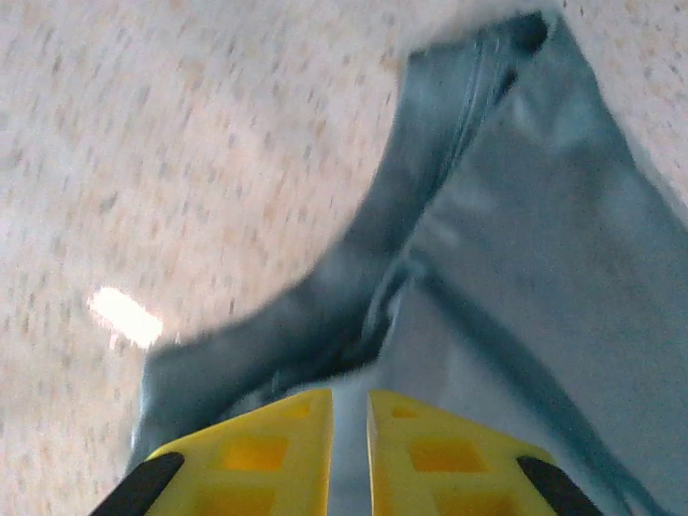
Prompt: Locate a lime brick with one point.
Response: Not in view.

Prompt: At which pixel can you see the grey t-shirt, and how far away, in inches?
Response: 538,269, 7 inches

